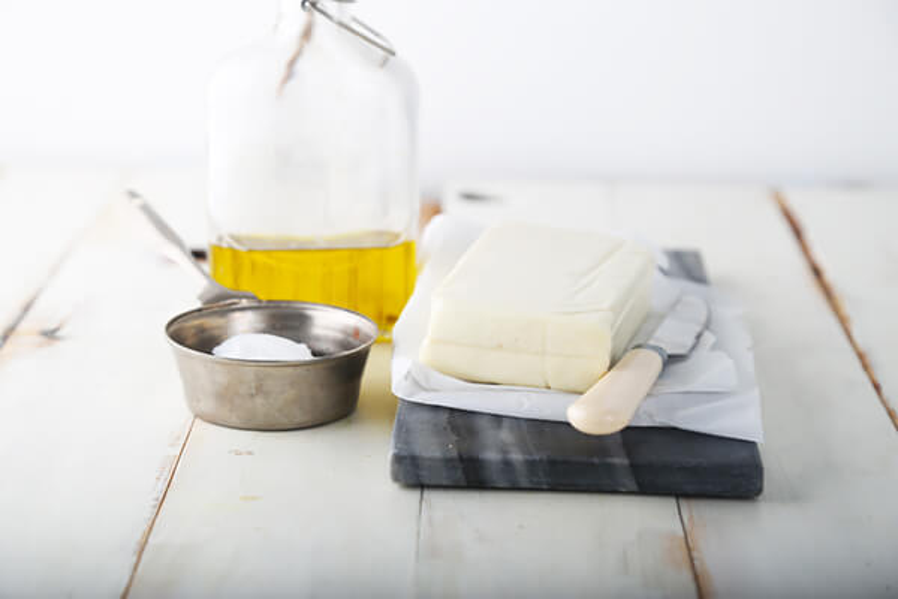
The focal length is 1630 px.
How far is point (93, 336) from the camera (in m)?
0.88
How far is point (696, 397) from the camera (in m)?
0.75
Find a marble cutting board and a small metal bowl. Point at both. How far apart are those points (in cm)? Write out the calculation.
Marble cutting board: pixel (569, 449), depth ≈ 71.0 cm
Small metal bowl: pixel (271, 378), depth ≈ 72.7 cm
Difference across the image ≈ 13.5 cm
Depth difference = 72.7 - 71.0 = 1.7 cm
Distance = √(difference across the image² + depth difference²) = √(13.5² + 1.7²) = 13.6 cm
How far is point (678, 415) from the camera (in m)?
0.73
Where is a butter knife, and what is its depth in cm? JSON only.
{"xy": [639, 370], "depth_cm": 74.0}
